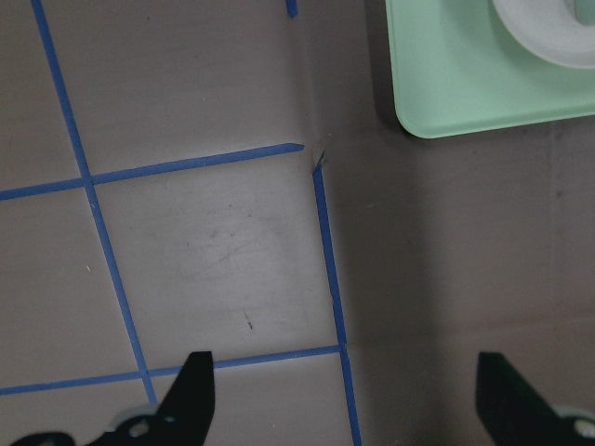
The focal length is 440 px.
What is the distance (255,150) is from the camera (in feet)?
1.466

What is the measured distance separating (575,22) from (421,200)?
217 mm

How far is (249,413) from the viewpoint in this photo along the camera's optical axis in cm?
53.8

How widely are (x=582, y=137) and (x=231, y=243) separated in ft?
1.241

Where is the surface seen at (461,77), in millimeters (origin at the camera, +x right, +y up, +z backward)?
(152, 142, -423)

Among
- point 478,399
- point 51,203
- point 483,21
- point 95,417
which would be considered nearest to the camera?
point 478,399

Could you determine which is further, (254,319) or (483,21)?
(254,319)

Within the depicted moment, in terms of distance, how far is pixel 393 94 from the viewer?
1.407ft

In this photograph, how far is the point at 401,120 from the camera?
1.409ft

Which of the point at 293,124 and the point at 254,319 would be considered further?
the point at 254,319

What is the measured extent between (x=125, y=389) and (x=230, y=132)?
34.1 centimetres

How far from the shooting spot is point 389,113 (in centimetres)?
43.5

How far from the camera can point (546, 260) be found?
0.475 metres

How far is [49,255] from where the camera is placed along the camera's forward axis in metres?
0.483

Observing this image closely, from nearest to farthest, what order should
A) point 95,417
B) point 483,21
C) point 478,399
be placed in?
point 478,399, point 483,21, point 95,417

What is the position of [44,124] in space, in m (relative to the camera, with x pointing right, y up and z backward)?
(-0.266, 0.101, -0.441)

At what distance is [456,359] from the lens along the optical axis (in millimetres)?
511

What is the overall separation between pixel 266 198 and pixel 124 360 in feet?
0.870

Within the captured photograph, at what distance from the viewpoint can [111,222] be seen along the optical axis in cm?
47.1

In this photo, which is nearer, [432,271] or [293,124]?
[293,124]

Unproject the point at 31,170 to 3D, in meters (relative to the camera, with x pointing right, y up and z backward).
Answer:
(-0.288, 0.055, -0.455)

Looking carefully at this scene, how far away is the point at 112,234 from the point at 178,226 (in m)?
0.075

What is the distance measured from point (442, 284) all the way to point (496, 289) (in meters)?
0.061
